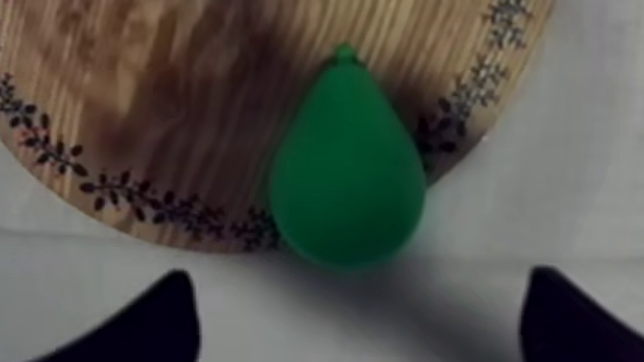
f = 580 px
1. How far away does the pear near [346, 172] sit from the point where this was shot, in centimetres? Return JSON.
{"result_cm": 20.3}
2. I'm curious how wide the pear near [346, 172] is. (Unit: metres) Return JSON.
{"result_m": 0.059}
